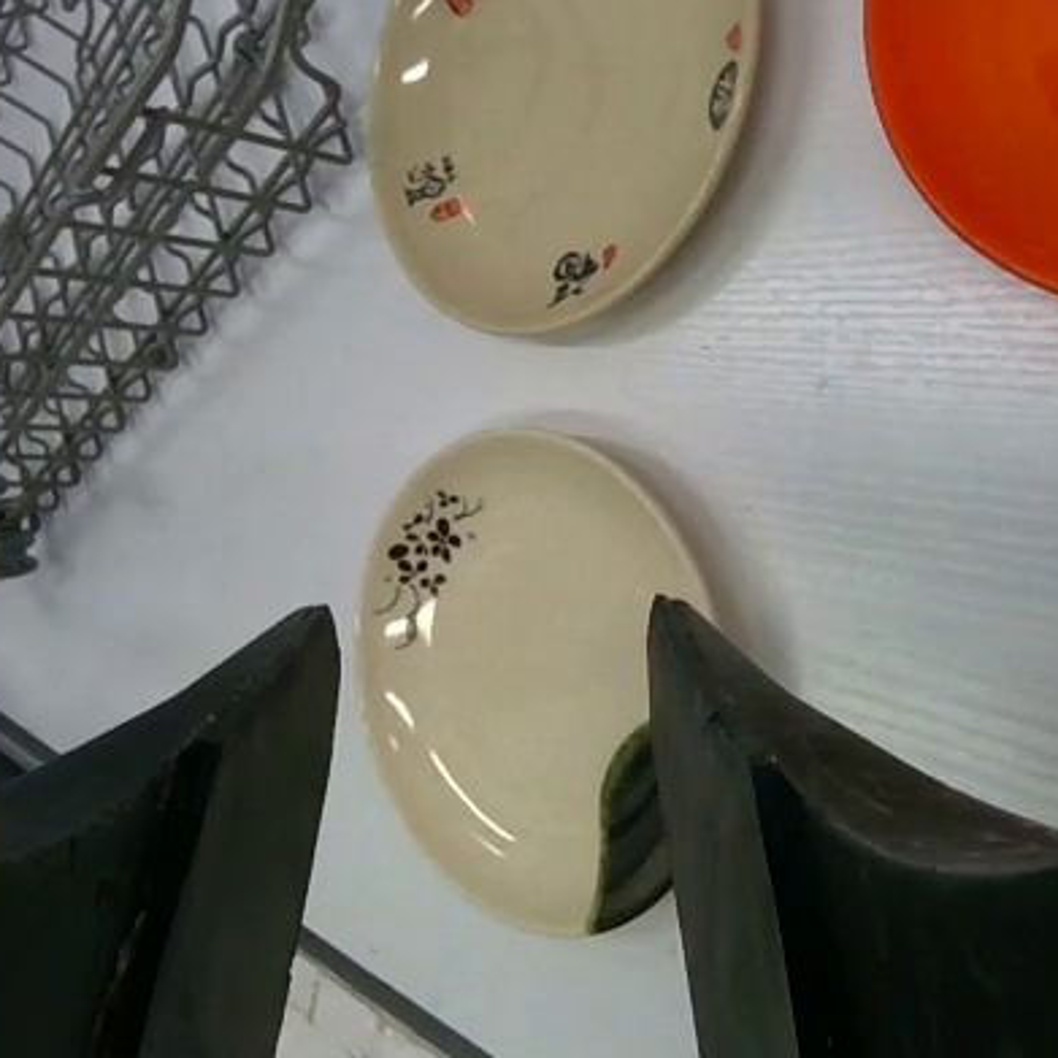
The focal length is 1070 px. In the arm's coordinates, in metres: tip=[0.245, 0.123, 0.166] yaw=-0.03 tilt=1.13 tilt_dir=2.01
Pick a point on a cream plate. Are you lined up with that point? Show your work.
Cream plate: pixel (569, 39)
Spot straight below the gripper: (931, 588)
Error right in the picture ≈ -0.102 m
Error up in the picture ≈ 0.166 m
Picture right, in the arm's axes = (cos(yaw), sin(yaw)) = (cos(-0.03), sin(-0.03)) = (1.000, -0.030)
Picture up, in the arm's axes = (-sin(yaw), cos(yaw)) = (0.030, 1.000)
Move = error right × picture right + error up × picture up = -0.102 × (1.000, -0.030) + 0.166 × (0.030, 1.000) = (-0.097, 0.169) m
Target = tip + move = (0.245, 0.123) + (-0.097, 0.169) = (0.148, 0.292) m
Distance to move = √((-0.097)² + 0.169²) = 0.195 m
Lined up (within 0.02 m)? 0.195 ≥ 0.02, so no
